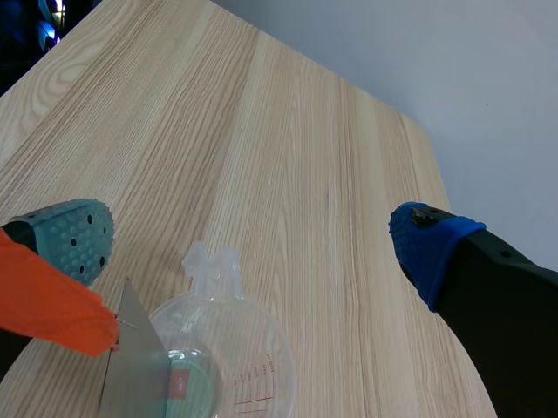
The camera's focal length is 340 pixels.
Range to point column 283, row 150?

17.8 inches

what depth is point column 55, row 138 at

11.8 inches

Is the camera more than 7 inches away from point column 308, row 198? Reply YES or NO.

YES

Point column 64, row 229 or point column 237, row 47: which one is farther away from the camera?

Point column 237, row 47

